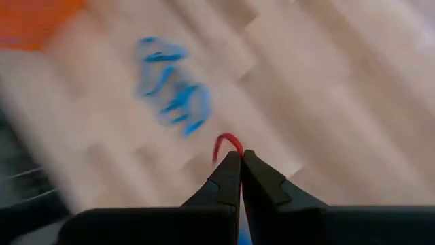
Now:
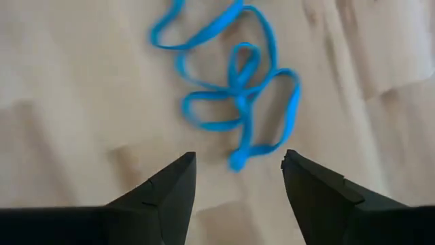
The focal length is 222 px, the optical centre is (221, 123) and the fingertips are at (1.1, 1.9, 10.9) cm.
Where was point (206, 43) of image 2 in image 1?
[162, 87]
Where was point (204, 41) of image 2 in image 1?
[159, 87]
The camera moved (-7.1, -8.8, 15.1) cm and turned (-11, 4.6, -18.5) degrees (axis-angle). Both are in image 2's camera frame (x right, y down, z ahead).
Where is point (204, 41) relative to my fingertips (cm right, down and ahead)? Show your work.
In image 1: (159, 87)
Lens distortion: small
Without the rotation = (159, 87) rotated by (11, -4.6, 18.5) degrees = (158, 18)
Shift in x = 158 − 204 = -46 px
Pixels from centre = 158 − 221 = -63 px
Depth = (focal length × move right − pixels from centre × move ahead) / shift = (222 × (-7.1) − (-63) × 15.1) / (-46) = (-1576.2 − (-951.3)) / (-46) = -624.9 / (-46) = 13.6 cm
Right of the camera = (x − centre x) × depth / focal length = (204 − 221) × 13.6 / 222 = -1.0 cm
Down from the camera = (y − centre y) × depth / focal length = (41 − 123) × 13.6 / 222 = -5.0 cm
Offset = (right, down, depth) − fingertips = (-1.0, -5.0, 13.6) − (1.1, 1.9, 10.9) = (-2.1, -6.9, 2.7) cm
If I closed now, would that point be between the fingertips? no
